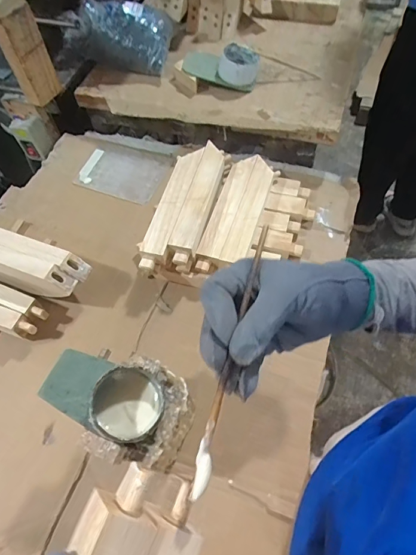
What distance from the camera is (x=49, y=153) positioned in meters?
1.001

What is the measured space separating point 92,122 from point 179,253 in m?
0.570

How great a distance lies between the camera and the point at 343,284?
0.280 meters

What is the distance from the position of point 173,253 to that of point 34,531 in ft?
1.485

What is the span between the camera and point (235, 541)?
50.8 cm

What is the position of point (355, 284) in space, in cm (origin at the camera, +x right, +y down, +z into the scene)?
(11.0, 0.6, 28.6)

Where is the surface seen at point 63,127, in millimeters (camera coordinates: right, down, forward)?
(-385, -401, 1018)

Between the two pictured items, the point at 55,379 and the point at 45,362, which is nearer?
the point at 55,379

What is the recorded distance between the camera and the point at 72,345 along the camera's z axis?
2.182ft

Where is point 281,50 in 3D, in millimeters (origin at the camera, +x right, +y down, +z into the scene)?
(178, -553, 929)

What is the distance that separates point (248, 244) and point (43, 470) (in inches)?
19.14

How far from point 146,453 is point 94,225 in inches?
20.40

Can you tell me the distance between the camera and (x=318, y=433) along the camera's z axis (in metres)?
1.265

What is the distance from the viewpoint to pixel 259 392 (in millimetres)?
605

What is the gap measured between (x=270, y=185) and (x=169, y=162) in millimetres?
258

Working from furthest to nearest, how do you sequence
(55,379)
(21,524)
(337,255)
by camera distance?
1. (337,255)
2. (21,524)
3. (55,379)

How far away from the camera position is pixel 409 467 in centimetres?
23.6

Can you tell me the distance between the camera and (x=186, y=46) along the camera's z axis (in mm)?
993

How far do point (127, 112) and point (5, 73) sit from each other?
35.6 cm

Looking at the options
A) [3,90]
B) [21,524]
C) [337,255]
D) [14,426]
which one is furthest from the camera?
[3,90]

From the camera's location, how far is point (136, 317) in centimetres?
67.4

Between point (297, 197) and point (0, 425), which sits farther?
point (297, 197)

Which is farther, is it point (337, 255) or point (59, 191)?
point (59, 191)
